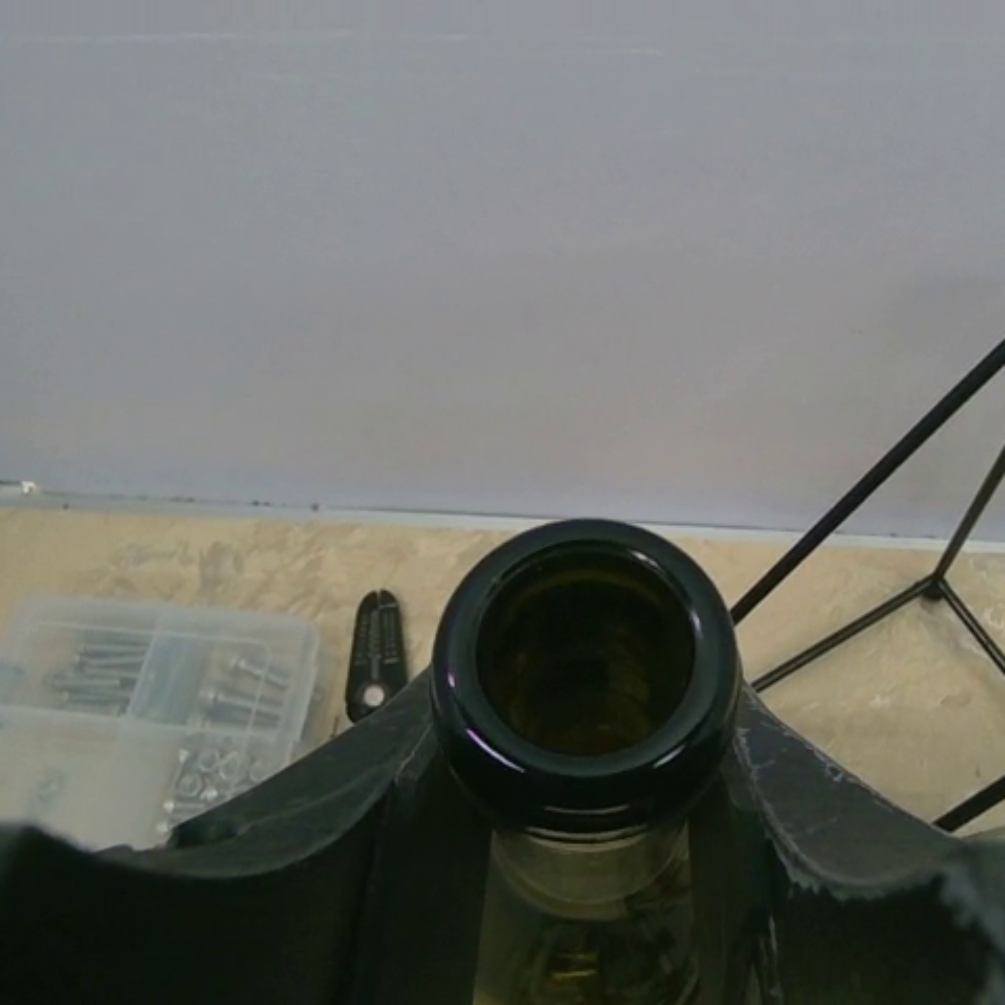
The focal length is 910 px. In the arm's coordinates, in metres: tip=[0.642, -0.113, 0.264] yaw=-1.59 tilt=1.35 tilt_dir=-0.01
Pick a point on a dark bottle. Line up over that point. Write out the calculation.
Dark bottle: pixel (583, 650)
Going straight down, the gripper lands at: (596, 655)
Offset right in the image ≈ 0.000 m
Offset up in the image ≈ -0.006 m
Image right, in the arm's axes = (cos(yaw), sin(yaw)) = (cos(-1.59), sin(-1.59)) = (-0.019, -1.000)
Image up, in the arm's axes = (-sin(yaw), cos(yaw)) = (1.000, -0.019)
Move = offset right × image right + offset up × image up = 0.000 × (-0.019, -1.000) + (-0.006) × (1.000, -0.019) = (-0.006, 0.000) m
Goal = tip + move = (0.642, -0.113) + (-0.006, 0.000) = (0.636, -0.113) m
Length of the move = √((-0.006)² + 0.000²) = 0.006 m
Lined up to begin with (within 0.02 m)? 0.006 < 0.02, so yes
